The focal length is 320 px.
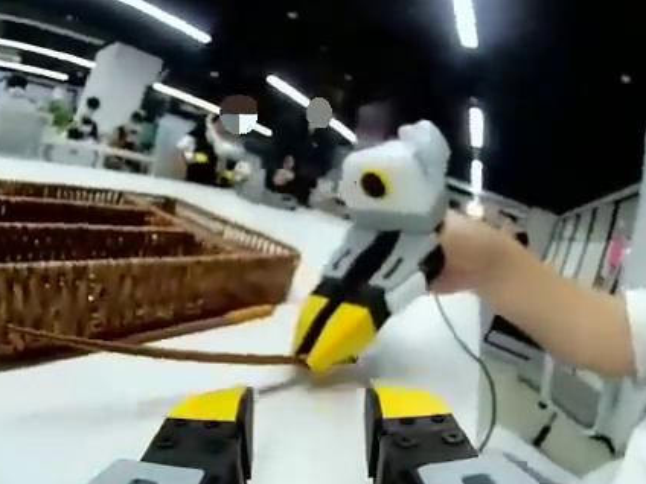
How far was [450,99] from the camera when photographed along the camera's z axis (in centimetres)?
340.0

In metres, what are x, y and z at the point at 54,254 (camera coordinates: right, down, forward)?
(-0.197, 0.008, 0.177)

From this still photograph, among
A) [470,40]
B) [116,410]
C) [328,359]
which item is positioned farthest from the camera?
[470,40]

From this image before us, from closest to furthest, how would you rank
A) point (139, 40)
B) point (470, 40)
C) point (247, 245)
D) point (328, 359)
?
point (328, 359)
point (247, 245)
point (470, 40)
point (139, 40)

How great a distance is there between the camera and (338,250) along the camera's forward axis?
26.4 centimetres

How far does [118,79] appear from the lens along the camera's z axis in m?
3.184

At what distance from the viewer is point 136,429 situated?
101 mm

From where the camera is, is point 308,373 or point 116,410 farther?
point 308,373

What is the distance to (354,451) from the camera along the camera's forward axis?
0.137 metres

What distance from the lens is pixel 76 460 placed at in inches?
2.75

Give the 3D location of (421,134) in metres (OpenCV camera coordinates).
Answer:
(0.077, -0.083, 0.234)

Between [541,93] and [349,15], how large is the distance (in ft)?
6.831

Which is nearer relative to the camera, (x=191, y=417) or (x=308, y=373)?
(x=191, y=417)

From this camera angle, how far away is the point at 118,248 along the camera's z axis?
230 millimetres

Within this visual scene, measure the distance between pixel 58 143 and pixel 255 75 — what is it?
9.549 feet

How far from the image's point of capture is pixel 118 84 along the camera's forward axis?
3.202 m

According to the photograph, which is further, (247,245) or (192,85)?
(192,85)

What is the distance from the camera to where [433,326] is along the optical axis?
1.327 feet

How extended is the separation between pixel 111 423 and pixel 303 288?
0.987ft

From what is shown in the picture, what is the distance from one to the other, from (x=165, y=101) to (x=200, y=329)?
4.289m

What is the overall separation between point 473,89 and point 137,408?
12.592 feet

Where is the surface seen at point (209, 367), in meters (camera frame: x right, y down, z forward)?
(-0.065, 0.073, 0.170)

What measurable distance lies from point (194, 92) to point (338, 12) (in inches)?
94.22
